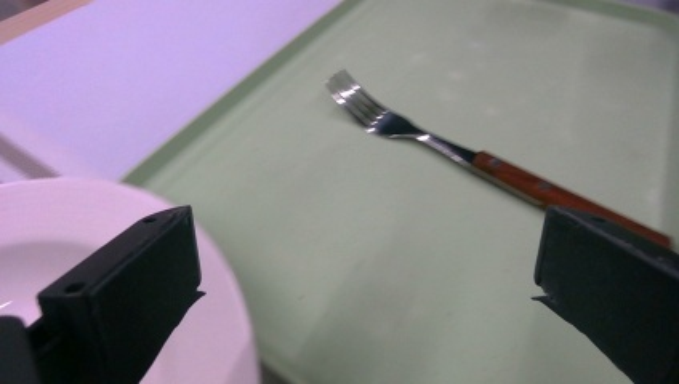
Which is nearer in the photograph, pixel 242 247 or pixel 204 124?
pixel 242 247

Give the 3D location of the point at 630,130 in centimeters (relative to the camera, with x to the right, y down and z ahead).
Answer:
(21.0, -4.5, 24.9)

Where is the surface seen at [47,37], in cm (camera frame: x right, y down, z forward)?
(-26.3, -13.9, 31.0)

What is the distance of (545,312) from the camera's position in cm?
16.9

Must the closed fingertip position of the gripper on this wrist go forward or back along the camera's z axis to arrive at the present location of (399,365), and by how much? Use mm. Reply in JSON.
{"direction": "forward", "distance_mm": 40}

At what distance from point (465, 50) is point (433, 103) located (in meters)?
0.086

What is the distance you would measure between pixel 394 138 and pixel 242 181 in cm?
10.5

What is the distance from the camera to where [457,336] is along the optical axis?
162mm

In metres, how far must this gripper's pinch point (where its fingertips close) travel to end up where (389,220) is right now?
0.089

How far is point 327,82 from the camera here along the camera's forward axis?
0.275 m

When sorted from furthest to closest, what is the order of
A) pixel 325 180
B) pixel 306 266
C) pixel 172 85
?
1. pixel 172 85
2. pixel 325 180
3. pixel 306 266

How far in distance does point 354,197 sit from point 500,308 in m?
0.096

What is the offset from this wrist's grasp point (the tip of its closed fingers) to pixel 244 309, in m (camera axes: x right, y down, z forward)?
(-0.047, 0.039, 0.023)

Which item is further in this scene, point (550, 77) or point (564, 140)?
point (550, 77)

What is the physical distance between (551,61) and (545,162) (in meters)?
0.129

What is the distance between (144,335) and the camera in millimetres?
67

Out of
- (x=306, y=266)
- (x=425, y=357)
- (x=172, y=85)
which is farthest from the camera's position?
(x=172, y=85)

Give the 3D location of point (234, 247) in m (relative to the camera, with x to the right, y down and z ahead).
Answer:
(-0.056, 0.029, 0.186)

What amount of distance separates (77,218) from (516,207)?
0.233m

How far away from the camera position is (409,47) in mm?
309

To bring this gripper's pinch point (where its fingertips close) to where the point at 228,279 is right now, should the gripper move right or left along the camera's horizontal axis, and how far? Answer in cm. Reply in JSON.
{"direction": "left", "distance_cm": 5.6}

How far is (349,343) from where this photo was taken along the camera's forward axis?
0.159m

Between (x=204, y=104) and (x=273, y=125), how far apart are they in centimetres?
6.0

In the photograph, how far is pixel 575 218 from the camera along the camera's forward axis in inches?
3.00

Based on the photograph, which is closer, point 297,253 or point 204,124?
point 297,253

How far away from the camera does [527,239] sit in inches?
7.64

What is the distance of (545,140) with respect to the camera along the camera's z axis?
0.793 feet
